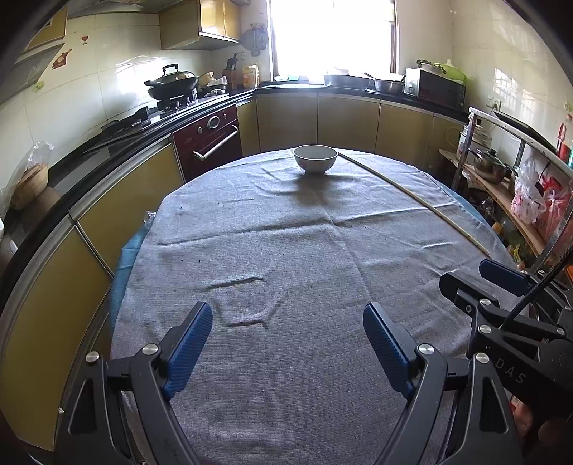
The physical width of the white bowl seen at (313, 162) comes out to 10 cm.
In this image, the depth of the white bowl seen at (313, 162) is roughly 51 cm.
